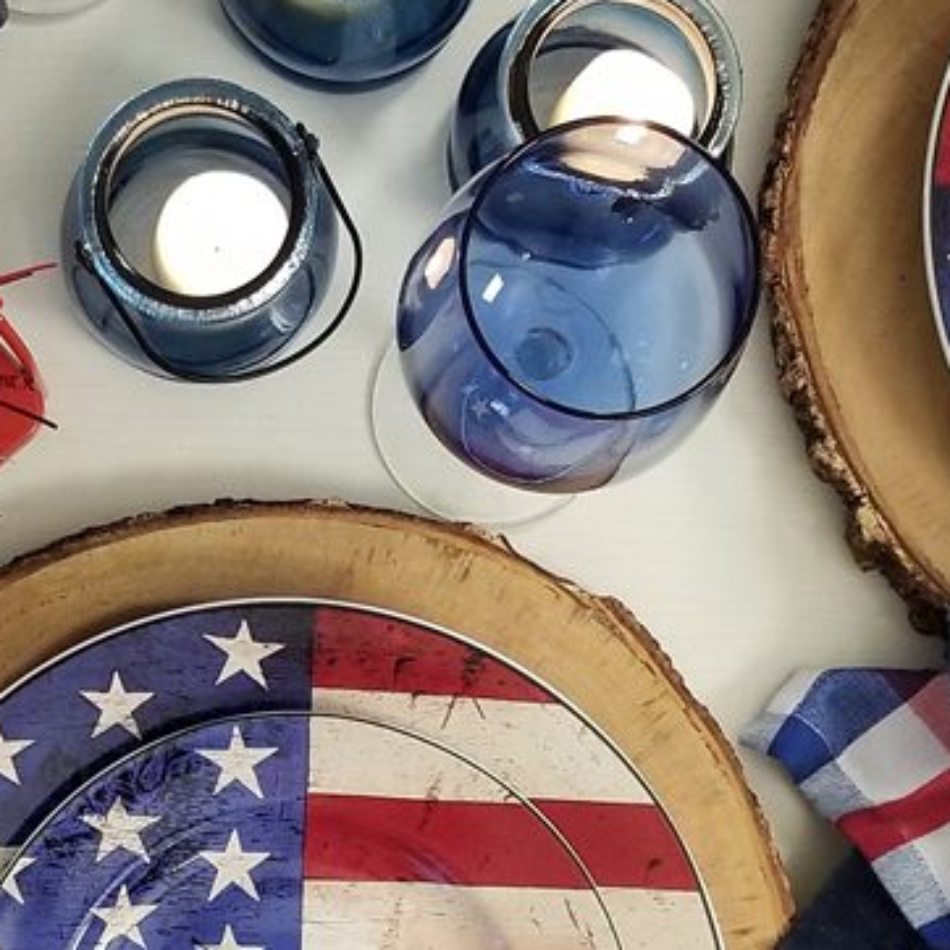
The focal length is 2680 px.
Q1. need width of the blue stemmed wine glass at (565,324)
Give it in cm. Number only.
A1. 9.2

